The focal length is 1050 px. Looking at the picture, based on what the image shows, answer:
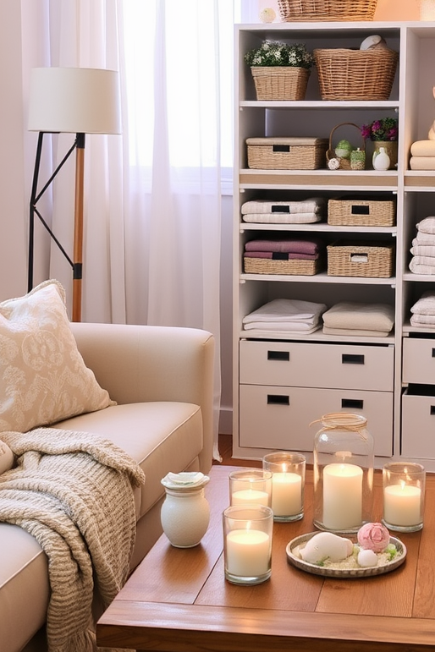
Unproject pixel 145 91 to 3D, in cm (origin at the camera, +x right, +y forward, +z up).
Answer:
(-28, 407, 91)

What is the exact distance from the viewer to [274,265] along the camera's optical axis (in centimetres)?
394

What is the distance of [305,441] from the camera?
3934 mm

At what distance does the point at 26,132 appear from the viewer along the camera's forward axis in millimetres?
3927

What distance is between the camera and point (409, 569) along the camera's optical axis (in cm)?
214

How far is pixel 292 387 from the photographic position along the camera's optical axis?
13.0ft

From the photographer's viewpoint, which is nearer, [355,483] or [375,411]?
[355,483]

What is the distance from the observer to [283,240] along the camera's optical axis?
4.11m

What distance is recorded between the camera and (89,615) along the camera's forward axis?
233 centimetres

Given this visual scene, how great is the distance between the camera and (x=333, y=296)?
14.1 feet

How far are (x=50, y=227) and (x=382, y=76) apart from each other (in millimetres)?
1423

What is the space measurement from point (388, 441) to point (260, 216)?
960 mm

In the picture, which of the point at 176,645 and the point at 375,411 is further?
the point at 375,411

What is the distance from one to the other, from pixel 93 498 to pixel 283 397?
1675 millimetres

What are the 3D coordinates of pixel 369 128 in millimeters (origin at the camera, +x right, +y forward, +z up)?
(565, 3857, 737)

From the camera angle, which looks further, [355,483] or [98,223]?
[98,223]

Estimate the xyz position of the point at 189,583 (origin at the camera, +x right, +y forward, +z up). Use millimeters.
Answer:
(-54, 2103, -500)

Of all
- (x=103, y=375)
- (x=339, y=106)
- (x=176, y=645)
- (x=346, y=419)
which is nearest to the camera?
(x=176, y=645)

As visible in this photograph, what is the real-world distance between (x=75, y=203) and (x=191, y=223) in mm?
520

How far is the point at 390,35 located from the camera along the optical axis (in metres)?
3.99

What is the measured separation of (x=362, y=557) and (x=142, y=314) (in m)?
2.25

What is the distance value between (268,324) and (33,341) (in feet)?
4.43

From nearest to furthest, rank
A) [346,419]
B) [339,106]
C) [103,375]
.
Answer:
[346,419], [103,375], [339,106]
